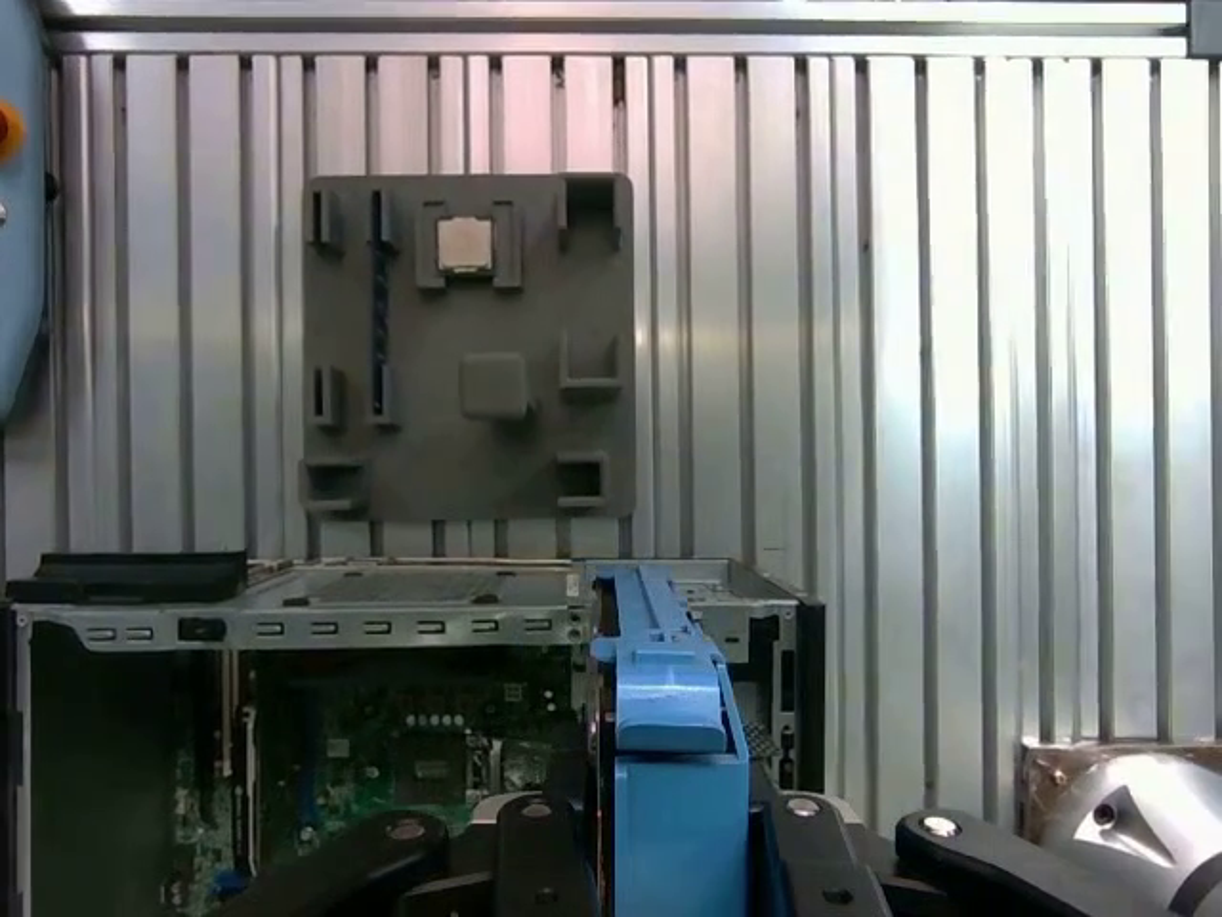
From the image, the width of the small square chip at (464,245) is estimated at 33 mm.
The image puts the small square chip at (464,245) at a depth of 465 mm.
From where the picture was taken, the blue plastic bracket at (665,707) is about 123 mm away.
